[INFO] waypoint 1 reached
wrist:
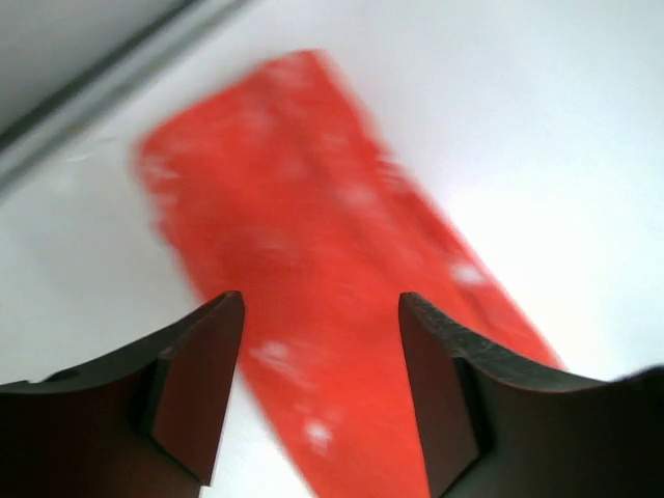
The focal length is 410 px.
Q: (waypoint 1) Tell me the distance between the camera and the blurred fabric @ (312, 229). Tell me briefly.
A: Roughly 9.7 in.
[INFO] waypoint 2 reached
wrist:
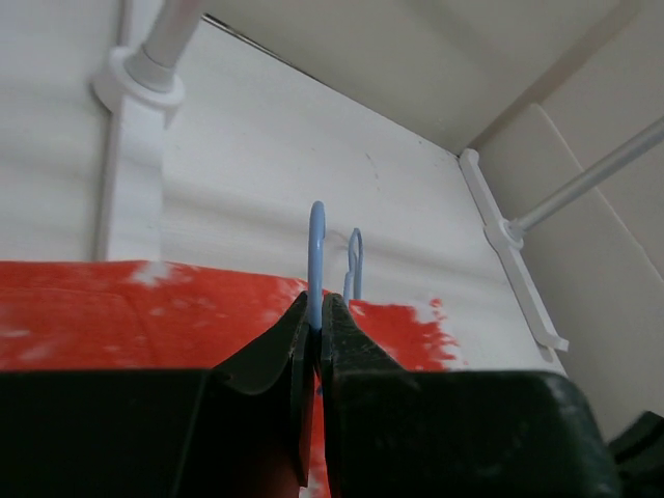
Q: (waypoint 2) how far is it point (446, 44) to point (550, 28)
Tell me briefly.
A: Roughly 6.5 in in a straight line.
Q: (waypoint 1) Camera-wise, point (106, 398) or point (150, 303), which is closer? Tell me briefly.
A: The closer one is point (106, 398).
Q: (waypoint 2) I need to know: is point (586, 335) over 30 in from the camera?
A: no
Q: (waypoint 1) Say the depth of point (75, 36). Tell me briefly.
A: About 10.1 in.
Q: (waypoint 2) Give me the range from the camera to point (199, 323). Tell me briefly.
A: Roughly 8.5 in from the viewpoint.
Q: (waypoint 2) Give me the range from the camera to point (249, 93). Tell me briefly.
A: Around 16.4 in.
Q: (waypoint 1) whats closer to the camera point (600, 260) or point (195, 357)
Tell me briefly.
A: Should be point (195, 357).
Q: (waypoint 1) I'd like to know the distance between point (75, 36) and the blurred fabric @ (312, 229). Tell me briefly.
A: About 7.7 in.
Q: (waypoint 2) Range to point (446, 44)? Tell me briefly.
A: It's 22.9 in away.
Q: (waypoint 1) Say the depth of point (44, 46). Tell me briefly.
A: Maybe 9.8 in.
